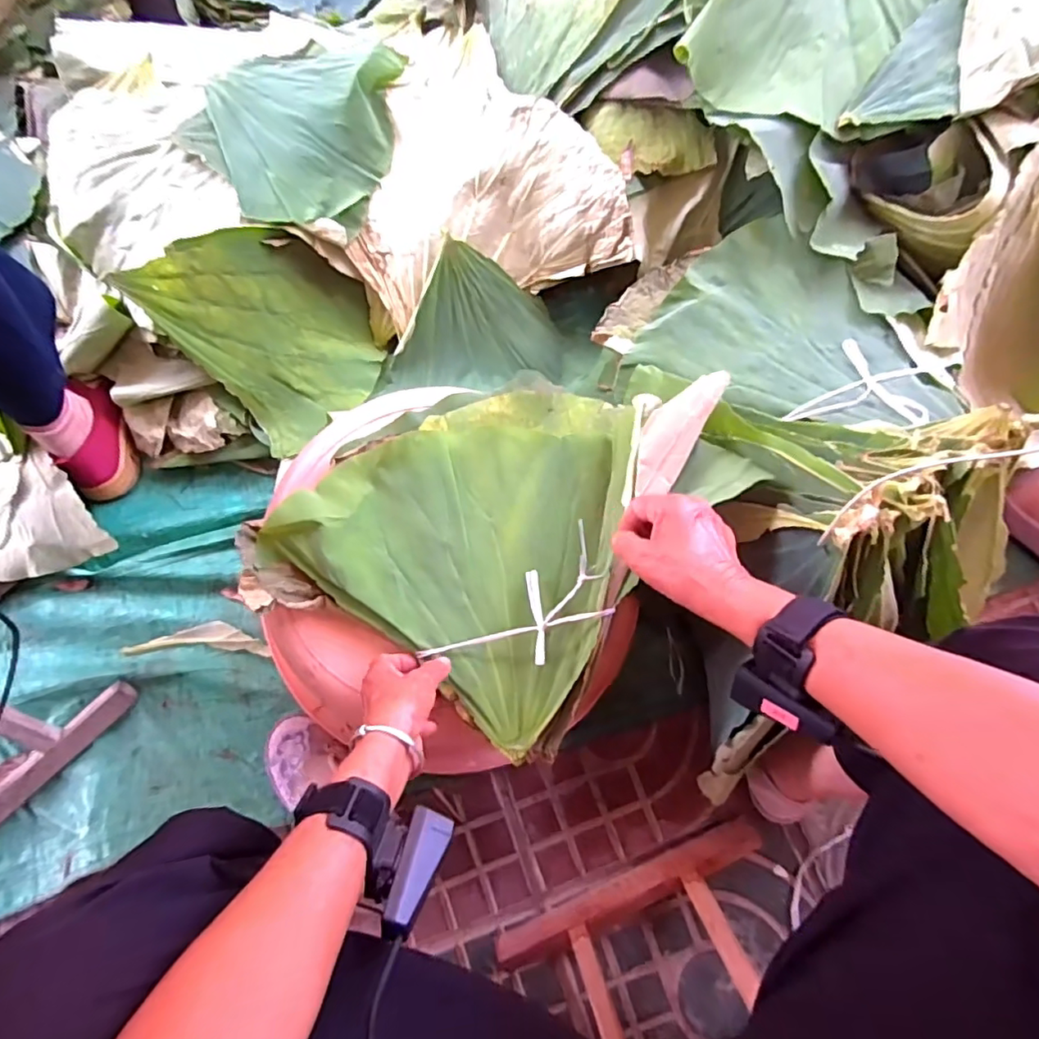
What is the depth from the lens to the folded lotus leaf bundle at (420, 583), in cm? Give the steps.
Edges: (256, 564), (612, 564)
Actual span across the line of sight ≈ 34.5 cm
Span in the image = 612 - 256 = 356 px
Focal length ≈ 560 px
Distance = focal length × actual span / span in the image = 560 × 34.5 / 356 = 54.3 cm
